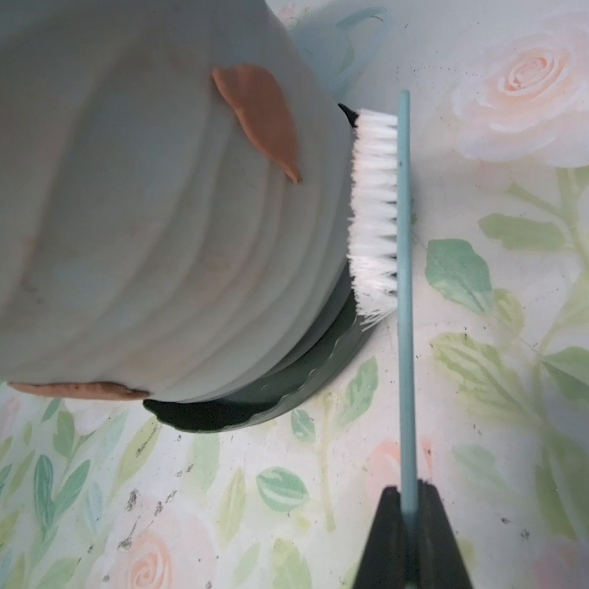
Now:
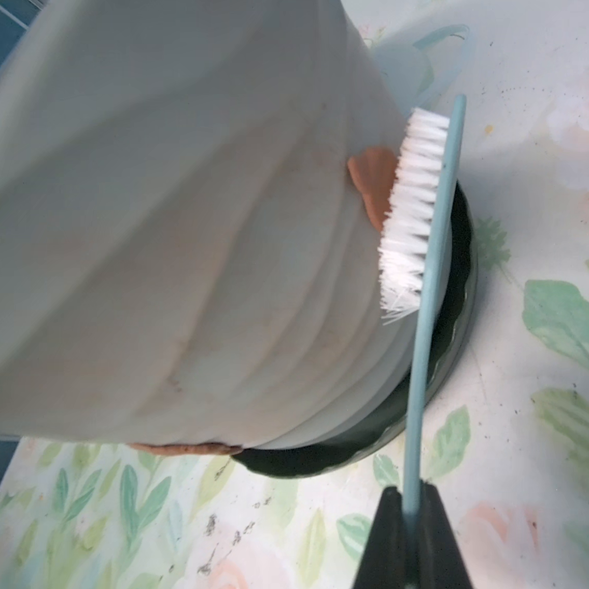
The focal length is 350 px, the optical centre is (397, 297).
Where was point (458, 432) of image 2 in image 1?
[367, 380]
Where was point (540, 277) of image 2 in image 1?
[440, 237]
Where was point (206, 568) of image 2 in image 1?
[127, 541]
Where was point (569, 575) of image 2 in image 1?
[455, 489]
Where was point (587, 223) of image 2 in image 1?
[480, 187]
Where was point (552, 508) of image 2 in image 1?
[444, 435]
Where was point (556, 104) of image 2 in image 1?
[459, 82]
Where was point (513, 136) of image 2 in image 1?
[422, 111]
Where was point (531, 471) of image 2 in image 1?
[427, 406]
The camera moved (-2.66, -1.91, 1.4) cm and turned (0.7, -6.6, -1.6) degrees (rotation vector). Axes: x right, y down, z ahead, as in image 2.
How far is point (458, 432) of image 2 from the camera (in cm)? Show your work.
Match in image 1: (367, 380)
Lens distortion: small, but non-square pixels can throw off triangulation
Estimated depth: about 17.8 cm
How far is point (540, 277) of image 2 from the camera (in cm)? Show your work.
Match in image 1: (440, 237)
Lens distortion: small
Corrected for the turn = (440, 237) rotated by (-0.7, 6.6, 1.6) degrees = (483, 242)
Disparity in x = 483 - 540 = -57 px
Pixels from centre = 483 - 397 = 86 px
Depth = (focal length * move right - pixels from centre * move ahead) / disparity = (350 * (-2.66) - 86 * 1.4) / (-57) = (-931 - 120.4) / (-57) = -1051.4 / (-57) = 18.4 cm
